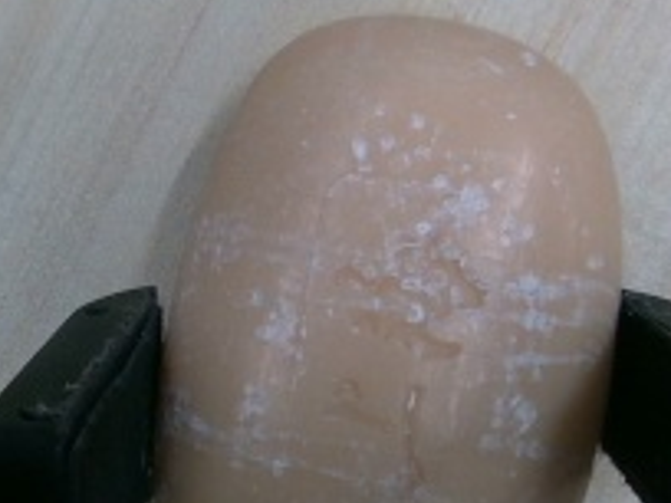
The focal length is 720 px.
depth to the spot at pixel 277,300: 7.6 cm
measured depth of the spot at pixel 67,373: 7.2 cm
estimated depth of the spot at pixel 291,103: 8.3 cm
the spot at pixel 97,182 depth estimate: 11.1 cm
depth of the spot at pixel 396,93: 8.0 cm
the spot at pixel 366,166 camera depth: 7.7 cm
